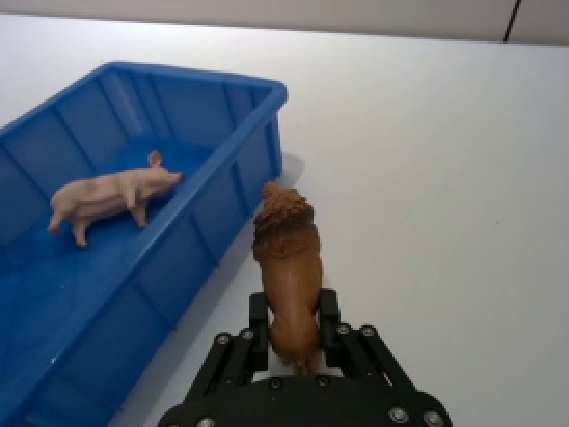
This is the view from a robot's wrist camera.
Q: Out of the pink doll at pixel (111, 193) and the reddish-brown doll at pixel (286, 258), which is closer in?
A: Should be the reddish-brown doll.
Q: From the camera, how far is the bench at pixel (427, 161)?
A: Maybe 28.7 cm.
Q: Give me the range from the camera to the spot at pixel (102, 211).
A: 25.5 cm.
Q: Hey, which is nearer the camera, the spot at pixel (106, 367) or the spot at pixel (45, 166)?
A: the spot at pixel (106, 367)
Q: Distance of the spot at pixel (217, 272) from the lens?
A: Around 23.0 cm.
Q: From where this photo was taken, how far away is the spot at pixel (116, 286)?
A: Somewhere near 14.7 cm.
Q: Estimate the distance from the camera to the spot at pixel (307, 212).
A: It's 17.2 cm away.
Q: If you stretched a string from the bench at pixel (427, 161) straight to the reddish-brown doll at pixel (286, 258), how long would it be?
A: Close to 18.2 cm.
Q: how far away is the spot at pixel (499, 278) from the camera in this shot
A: Roughly 21.0 cm from the viewpoint.
